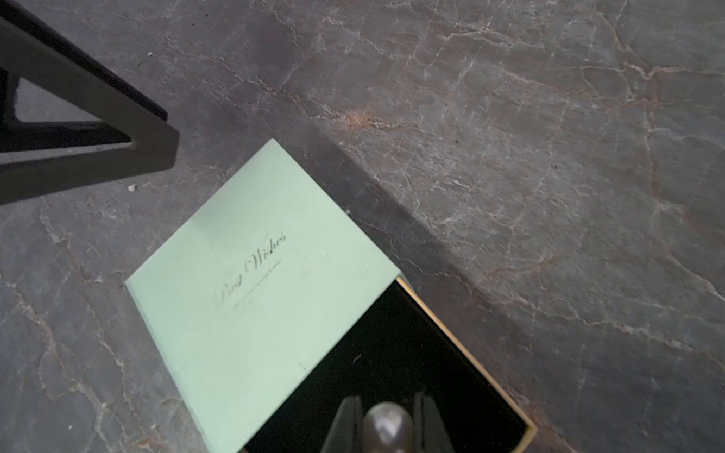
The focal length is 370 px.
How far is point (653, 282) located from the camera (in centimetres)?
13.8

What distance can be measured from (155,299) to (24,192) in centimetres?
5.8

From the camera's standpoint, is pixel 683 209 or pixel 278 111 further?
pixel 278 111

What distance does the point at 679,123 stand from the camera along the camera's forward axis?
0.154 meters

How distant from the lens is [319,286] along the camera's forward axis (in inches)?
5.58

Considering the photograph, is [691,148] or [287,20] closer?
[691,148]

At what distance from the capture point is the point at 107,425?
0.192 metres

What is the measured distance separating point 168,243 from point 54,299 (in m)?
0.117

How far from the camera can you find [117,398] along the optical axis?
0.195 meters

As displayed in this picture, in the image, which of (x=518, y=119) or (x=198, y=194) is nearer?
(x=518, y=119)

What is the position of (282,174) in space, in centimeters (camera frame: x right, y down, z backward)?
(-3.6, -2.2, -16.6)

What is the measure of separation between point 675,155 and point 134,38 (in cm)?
36.9

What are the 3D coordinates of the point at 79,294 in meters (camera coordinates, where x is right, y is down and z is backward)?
(-0.167, 0.037, -0.227)

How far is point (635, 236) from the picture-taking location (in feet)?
0.476

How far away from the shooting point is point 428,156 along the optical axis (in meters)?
0.186

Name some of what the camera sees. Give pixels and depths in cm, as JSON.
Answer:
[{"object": "mint-green sleeve", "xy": [251, 281], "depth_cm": 15.2}]

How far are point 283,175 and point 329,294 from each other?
57 mm

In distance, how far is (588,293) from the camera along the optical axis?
0.144 metres
